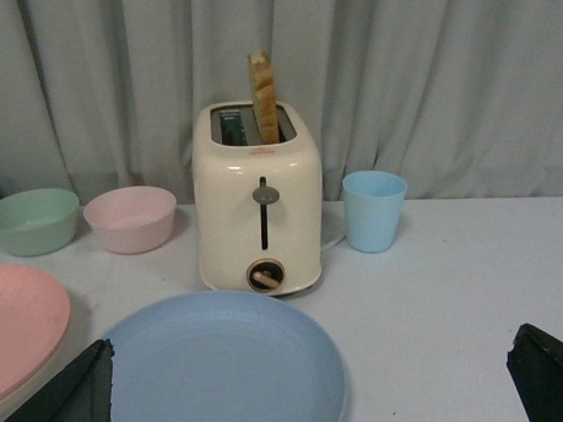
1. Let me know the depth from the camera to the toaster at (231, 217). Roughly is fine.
It's roughly 47 cm from the lens.
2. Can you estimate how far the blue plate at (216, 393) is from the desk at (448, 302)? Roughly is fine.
I get 27 cm.
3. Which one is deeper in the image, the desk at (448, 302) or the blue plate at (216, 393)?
That would be the desk.
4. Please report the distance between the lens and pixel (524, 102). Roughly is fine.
It's roughly 66 cm from the lens.
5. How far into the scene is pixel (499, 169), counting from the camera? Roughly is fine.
Pixel (499, 169) sits about 72 cm away.
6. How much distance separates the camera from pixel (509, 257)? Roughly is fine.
Maybe 61 cm.
